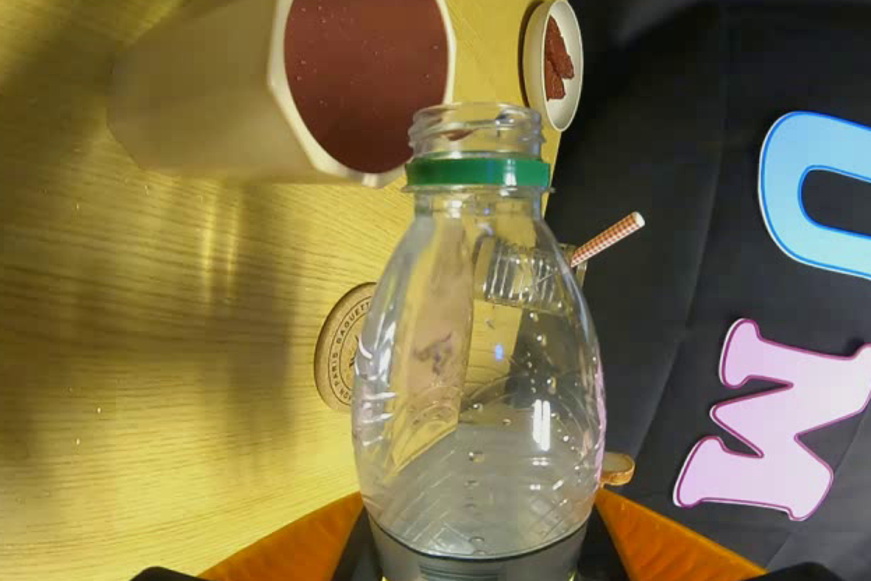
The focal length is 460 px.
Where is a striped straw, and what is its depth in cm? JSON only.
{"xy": [609, 238], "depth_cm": 34.7}
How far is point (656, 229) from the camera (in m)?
0.646
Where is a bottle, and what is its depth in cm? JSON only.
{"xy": [480, 398], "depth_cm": 9.2}
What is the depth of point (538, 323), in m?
0.093
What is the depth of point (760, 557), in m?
0.581
